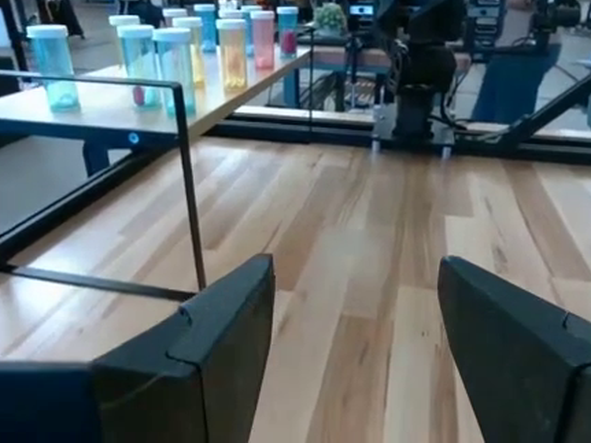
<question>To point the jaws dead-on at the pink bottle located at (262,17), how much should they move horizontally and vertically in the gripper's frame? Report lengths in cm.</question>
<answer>Left by 8.0 centimetres, up by 7.8 centimetres</answer>
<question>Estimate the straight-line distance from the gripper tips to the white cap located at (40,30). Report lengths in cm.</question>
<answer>33.0 centimetres</answer>
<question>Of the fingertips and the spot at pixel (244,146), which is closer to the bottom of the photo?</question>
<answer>The fingertips</answer>
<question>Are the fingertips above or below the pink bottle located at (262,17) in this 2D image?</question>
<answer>Below</answer>
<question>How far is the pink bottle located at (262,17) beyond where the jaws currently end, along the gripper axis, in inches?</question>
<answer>16.7 inches</answer>
